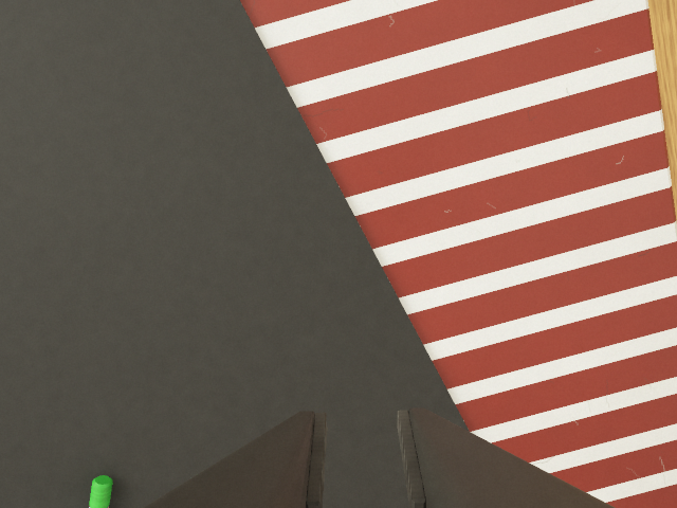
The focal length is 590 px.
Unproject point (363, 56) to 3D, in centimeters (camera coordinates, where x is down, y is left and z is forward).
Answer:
(-7.2, -0.9, 21.4)

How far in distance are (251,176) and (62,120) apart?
0.229 ft

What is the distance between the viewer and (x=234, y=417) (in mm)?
246

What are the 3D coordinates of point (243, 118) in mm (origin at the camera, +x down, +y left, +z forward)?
(-50, 35, 216)

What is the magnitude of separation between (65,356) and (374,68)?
165mm

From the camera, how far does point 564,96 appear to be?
22.0cm

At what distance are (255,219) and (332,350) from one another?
2.43 inches

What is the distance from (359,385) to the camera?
0.245 meters

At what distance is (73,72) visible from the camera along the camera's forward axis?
21.1 centimetres

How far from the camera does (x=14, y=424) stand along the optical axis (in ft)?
0.800

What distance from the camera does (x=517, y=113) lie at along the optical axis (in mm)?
221

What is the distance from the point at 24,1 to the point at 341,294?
0.153m

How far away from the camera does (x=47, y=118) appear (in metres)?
0.214

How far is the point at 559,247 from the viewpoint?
0.235 metres

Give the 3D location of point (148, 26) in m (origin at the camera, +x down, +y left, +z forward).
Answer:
(-0.079, 0.066, 0.208)

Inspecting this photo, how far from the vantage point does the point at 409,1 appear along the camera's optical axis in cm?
21.0
